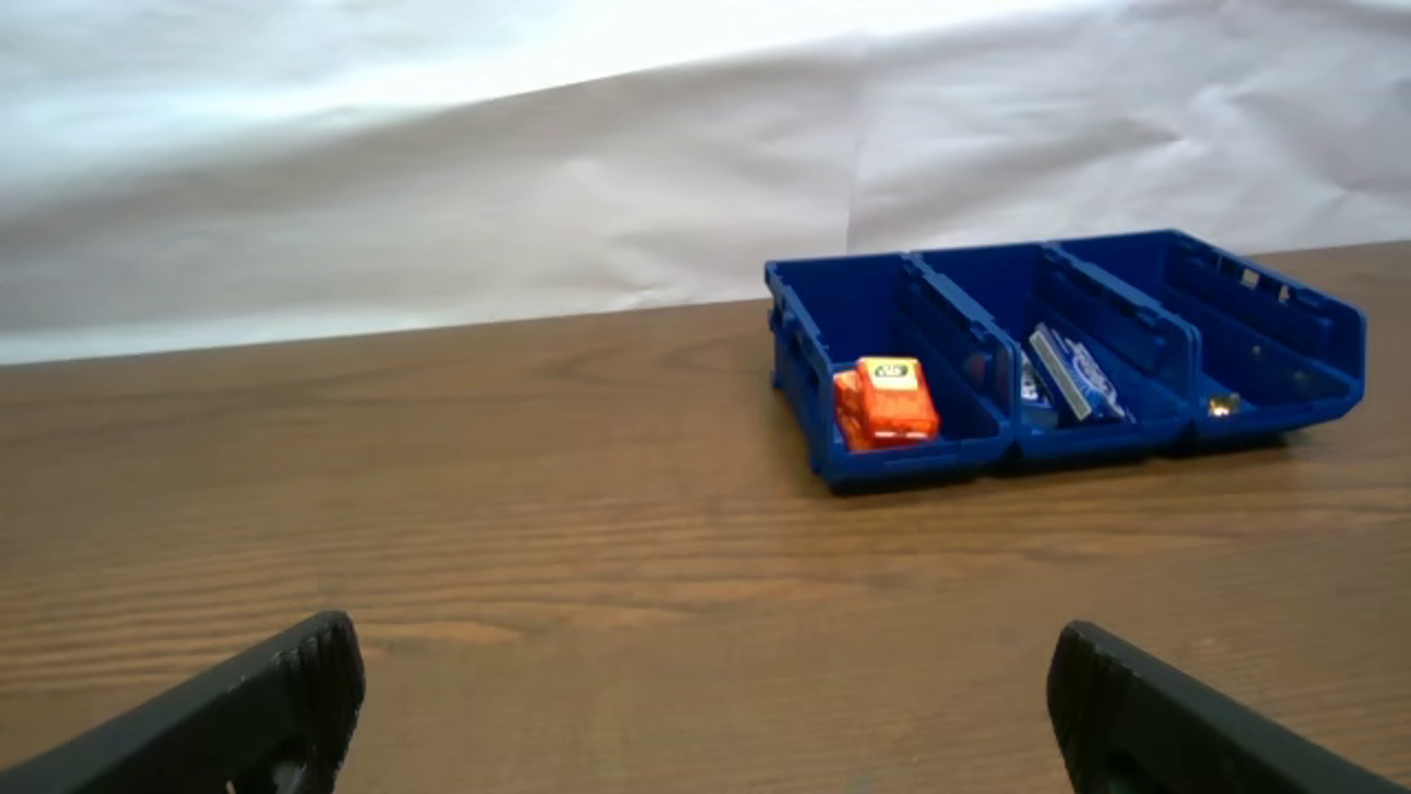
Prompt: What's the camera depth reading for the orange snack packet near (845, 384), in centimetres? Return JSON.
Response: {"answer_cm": 41.6}

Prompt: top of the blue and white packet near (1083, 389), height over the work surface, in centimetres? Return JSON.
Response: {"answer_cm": 5.1}

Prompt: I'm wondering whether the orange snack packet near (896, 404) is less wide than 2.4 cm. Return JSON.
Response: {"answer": false}

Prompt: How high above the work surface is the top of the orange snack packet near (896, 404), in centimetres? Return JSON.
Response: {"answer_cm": 5.5}

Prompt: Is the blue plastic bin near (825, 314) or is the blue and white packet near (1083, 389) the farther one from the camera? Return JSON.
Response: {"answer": "blue plastic bin"}

